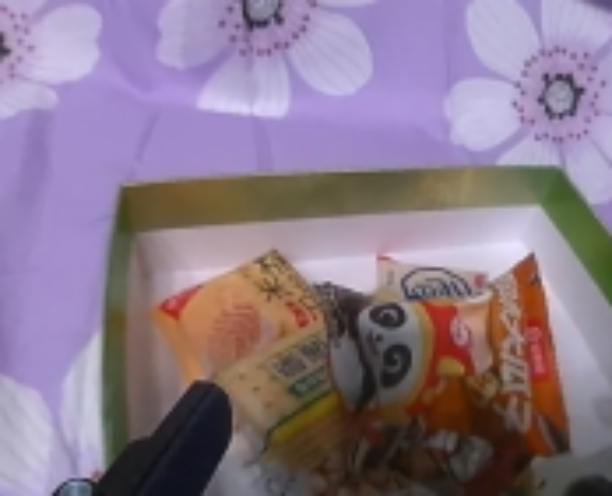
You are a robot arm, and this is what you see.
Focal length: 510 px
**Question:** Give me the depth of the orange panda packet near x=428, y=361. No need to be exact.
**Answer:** 6 in

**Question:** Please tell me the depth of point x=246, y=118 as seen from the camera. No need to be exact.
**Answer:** 17 in

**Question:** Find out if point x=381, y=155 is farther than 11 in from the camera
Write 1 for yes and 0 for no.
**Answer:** 1

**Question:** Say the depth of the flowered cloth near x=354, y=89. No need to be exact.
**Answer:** 18 in

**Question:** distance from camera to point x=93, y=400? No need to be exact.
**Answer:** 9 in

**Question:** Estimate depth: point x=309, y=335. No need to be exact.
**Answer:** 9 in

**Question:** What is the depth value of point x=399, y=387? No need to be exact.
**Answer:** 6 in

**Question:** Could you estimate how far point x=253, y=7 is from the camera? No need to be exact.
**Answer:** 17 in

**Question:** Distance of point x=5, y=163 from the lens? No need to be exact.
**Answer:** 14 in

